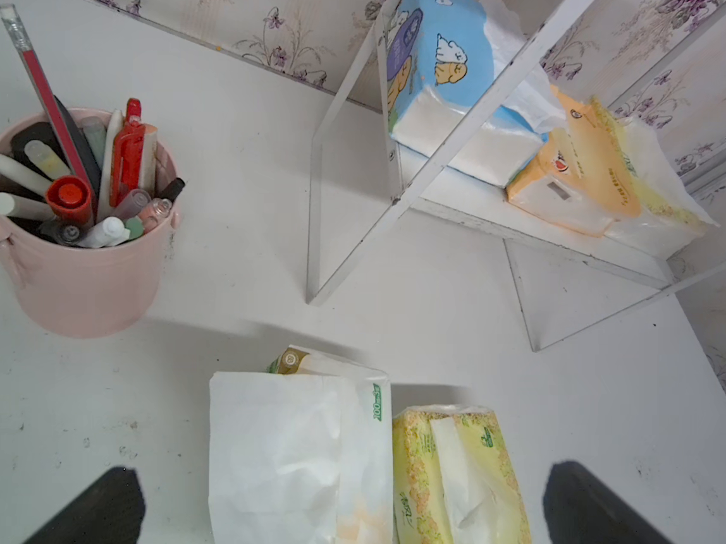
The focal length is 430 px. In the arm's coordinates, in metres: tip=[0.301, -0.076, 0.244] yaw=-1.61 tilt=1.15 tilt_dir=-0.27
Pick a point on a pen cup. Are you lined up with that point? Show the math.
Pen cup: at (76, 276)
Spot straight below the gripper: (177, 541)
Gap right in the image ~ -0.090 m
Gap up in the image ~ 0.107 m
Image right, in the arm's axes = (cos(yaw), sin(yaw)) = (cos(-1.61), sin(-1.61)) = (-0.039, -0.999)
Image up, in the arm's axes = (-sin(yaw), cos(yaw)) = (0.999, -0.039)
Move = gap right * image right + gap up * image up = -0.090 * (-0.039, -0.999) + 0.107 * (0.999, -0.039) = (0.110, 0.086) m
Goal = tip + move = (0.301, -0.076) + (0.110, 0.086) = (0.411, 0.010) m
Length of the move = sqrt(0.110**2 + 0.086**2) = 0.140 m
Lined up (within 0.02 m)? 0.140 >= 0.02, so no
